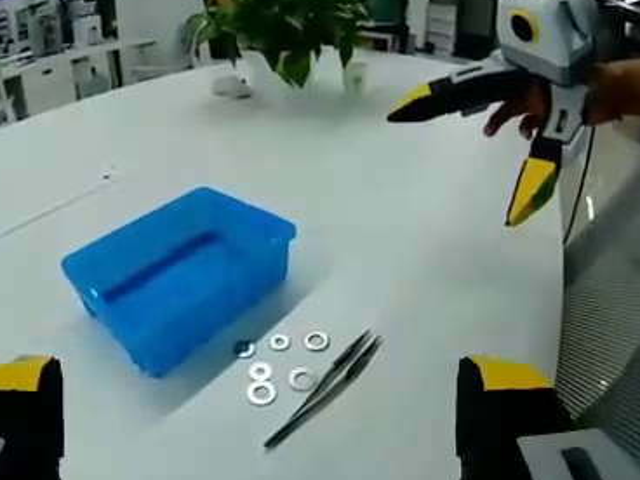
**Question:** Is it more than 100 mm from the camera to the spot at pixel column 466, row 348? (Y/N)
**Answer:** Y

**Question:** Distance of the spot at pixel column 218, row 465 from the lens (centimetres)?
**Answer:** About 18.6 cm from the camera.

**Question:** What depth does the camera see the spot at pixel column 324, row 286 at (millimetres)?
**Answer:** Close to 327 mm.

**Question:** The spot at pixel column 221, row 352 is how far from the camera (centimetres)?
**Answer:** About 25.9 cm.

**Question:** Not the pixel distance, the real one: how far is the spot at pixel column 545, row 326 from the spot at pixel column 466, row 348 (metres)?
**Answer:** Somewhere around 0.093 m.

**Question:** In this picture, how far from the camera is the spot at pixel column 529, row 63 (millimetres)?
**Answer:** About 234 mm.

